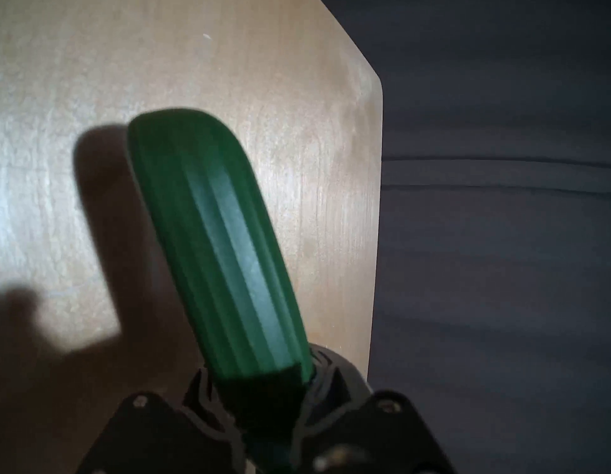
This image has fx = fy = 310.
Distance of the spot at pixel (x=440, y=302) from the lens? -> 938 millimeters
Camera-to-spot at pixel (x=110, y=386) range? -> 78 millimeters
What depth would a depth sensor at the camera report for the spot at pixel (x=66, y=121)? -> 63 millimeters
So how far away from us is the spot at pixel (x=513, y=321) in this picture? -> 853 millimeters
Determine whether the spot at pixel (x=73, y=384) or the spot at pixel (x=336, y=122) is closer to the camera. -> the spot at pixel (x=73, y=384)
